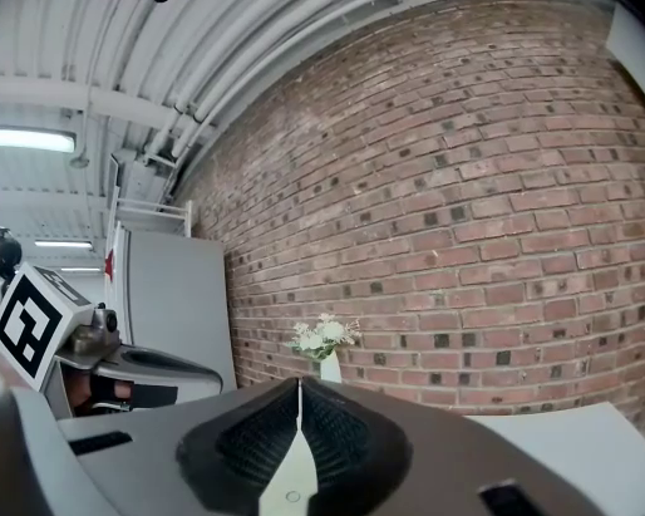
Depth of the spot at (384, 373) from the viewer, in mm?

538 millimeters

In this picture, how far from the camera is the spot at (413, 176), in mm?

565 millimeters

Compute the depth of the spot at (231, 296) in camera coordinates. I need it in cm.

101.2 centimeters

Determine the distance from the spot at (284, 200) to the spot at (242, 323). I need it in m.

0.680 meters

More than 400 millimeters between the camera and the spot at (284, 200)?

Yep

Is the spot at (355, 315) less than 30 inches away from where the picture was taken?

Yep

